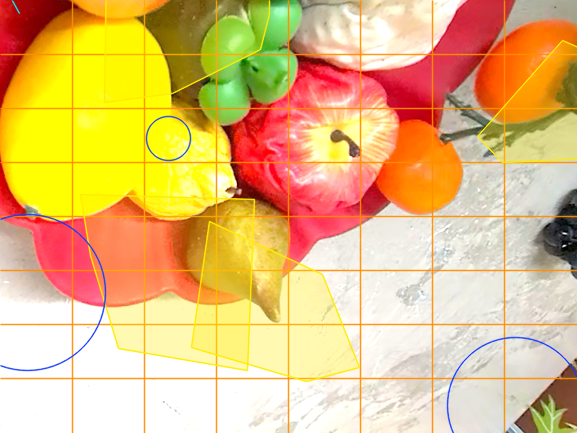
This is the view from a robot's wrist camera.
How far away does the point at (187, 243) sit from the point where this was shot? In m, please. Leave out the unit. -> 0.280
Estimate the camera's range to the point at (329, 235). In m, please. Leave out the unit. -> 0.318
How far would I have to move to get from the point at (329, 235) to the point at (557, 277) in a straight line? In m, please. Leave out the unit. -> 0.377
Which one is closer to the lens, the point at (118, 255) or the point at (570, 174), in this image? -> point at (118, 255)
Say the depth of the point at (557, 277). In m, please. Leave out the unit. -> 0.620
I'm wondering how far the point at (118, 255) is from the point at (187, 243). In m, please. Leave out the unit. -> 0.038
